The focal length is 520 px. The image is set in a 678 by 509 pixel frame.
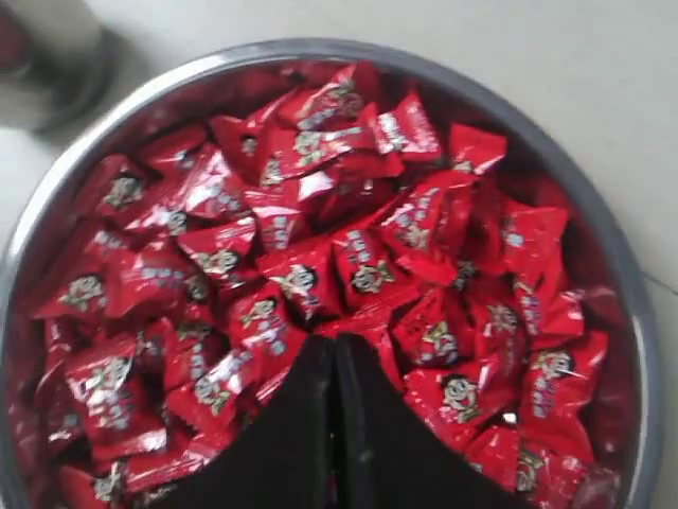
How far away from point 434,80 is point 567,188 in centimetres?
5.9

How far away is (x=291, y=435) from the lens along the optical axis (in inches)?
2.99

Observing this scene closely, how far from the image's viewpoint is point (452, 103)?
189 millimetres

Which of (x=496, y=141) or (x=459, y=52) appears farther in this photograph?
(x=459, y=52)

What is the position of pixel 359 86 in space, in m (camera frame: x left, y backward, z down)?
(-0.008, -0.195, -0.054)

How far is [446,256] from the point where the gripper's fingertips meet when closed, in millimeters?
76

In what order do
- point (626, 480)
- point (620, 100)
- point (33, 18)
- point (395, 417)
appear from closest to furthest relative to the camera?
point (395, 417) → point (626, 480) → point (33, 18) → point (620, 100)

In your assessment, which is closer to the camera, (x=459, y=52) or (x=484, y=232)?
(x=484, y=232)

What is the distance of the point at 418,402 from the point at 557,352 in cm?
5.3

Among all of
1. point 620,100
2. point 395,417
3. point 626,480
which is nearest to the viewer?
point 395,417

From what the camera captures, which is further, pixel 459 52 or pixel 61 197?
pixel 459 52

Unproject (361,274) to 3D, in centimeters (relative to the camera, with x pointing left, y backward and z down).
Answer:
(-0.9, -20.0, 1.6)

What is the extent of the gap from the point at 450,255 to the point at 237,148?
0.323 feet

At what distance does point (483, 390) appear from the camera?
0.187m

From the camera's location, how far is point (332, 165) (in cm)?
19.1

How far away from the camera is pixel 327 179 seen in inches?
7.59

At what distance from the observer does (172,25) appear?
9.56 inches

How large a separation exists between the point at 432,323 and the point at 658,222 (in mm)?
100

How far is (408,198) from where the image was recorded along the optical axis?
7.71 inches

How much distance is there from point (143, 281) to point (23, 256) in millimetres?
49

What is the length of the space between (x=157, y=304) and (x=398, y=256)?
0.091 meters

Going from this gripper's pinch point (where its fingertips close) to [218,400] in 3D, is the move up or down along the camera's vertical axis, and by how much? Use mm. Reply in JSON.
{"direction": "down", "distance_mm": 28}

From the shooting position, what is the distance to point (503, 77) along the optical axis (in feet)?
0.727

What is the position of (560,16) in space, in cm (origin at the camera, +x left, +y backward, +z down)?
(-9.4, -22.2, -9.1)

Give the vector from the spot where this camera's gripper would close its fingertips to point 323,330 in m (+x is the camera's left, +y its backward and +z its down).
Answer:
(0.005, -0.076, 0.005)

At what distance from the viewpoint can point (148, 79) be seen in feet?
0.789

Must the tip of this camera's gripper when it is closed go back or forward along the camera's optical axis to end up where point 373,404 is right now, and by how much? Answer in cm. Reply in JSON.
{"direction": "back", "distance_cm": 3.5}
